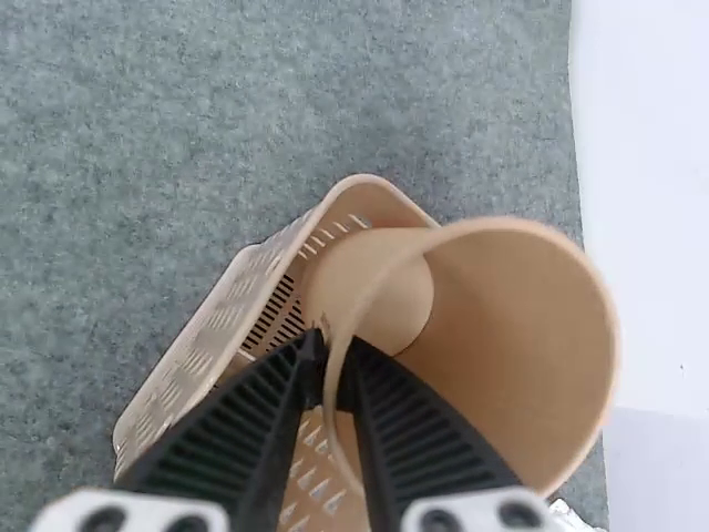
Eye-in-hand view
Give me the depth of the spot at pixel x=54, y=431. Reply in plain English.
I'd estimate 26.3cm.
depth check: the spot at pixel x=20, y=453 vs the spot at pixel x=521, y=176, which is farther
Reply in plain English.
The spot at pixel x=521, y=176 is farther.
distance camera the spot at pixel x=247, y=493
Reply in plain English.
Roughly 8.3cm from the viewpoint.
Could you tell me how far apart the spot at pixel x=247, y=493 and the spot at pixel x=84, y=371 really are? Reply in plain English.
About 22.8cm.
